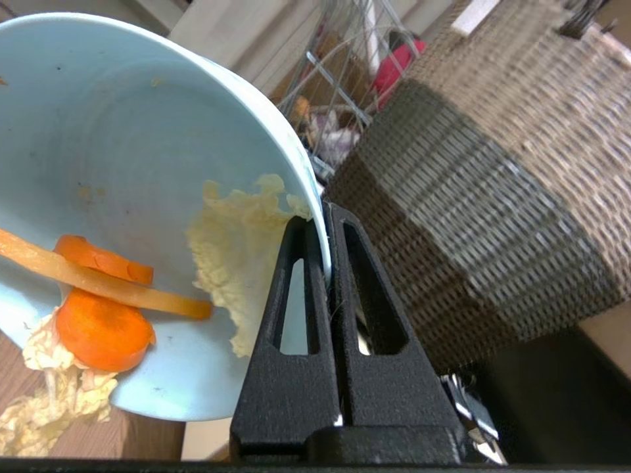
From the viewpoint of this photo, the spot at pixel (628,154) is 44.6 cm away.
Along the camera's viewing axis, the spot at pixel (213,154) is 14.8 cm out.
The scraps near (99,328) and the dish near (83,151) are 6.3 cm apart.
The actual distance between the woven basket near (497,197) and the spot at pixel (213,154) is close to 41.2 cm.
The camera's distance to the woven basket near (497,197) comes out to 48.4 cm.
